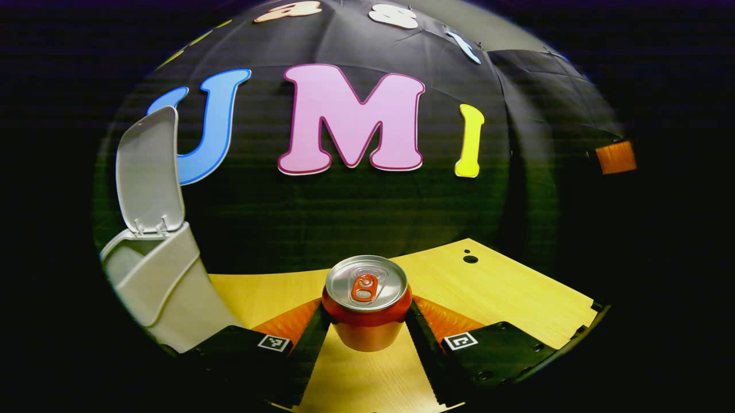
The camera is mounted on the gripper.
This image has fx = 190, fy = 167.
Prompt: Is point column 227, row 205 or is point column 478, row 249 the farther one from the camera?
A. point column 227, row 205
B. point column 478, row 249
Response: B.

Prompt: Tell me how far it is between point column 281, row 305 and the worktop @ column 505, row 292.
A. 351 mm
B. 201 mm
C. 115 mm
D. 615 mm
Response: D.

Prompt: What's the camera's distance to the worktop @ column 505, row 292?
A. 261 mm
B. 369 mm
Response: B.

Prompt: Let me check the distance from point column 361, row 120 to point column 227, row 205.
A. 200 mm
B. 698 mm
C. 374 mm
Response: C.

